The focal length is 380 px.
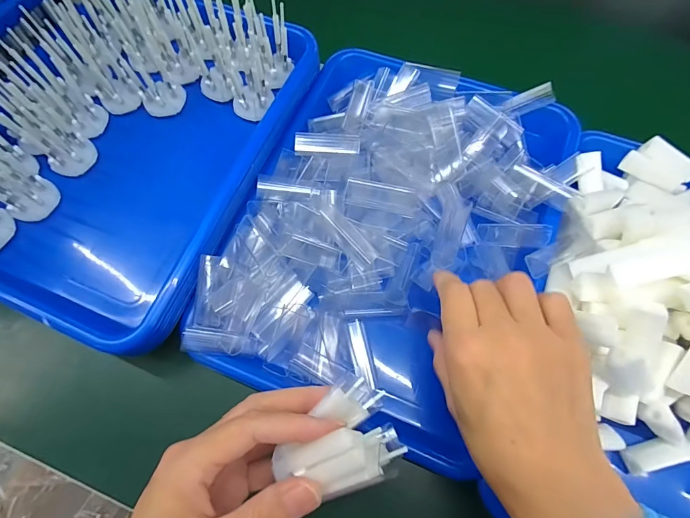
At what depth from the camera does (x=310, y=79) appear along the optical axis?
14.28 inches

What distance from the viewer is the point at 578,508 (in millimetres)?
181

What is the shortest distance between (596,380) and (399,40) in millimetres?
1196

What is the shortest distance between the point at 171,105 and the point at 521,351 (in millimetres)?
355

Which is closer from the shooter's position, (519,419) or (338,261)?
(519,419)

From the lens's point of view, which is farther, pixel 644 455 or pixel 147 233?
pixel 147 233

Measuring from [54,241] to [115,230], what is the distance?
0.152ft

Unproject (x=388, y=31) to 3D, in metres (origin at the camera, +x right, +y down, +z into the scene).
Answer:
(0.134, -0.704, 1.176)

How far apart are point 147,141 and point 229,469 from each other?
0.968 feet

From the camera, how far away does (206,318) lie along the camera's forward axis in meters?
0.284

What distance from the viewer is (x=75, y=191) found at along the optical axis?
32.9cm

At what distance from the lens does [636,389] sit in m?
0.256

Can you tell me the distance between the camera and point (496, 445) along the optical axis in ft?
0.657

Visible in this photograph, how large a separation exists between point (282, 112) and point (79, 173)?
18.7 centimetres

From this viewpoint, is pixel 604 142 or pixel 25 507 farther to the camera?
pixel 25 507

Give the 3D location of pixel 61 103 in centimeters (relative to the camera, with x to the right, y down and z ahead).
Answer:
(-24.5, -13.4, 32.1)

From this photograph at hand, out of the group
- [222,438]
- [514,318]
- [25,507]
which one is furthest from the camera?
[25,507]

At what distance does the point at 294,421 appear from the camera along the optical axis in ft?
0.657

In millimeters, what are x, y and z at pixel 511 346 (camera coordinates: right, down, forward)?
(93, 49, 212)

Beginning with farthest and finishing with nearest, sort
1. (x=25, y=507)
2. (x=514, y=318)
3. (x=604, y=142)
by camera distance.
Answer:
(x=25, y=507), (x=604, y=142), (x=514, y=318)

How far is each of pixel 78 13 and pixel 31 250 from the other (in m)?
0.220

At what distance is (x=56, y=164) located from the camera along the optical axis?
31.6 cm

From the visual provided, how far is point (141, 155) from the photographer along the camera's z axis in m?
0.352
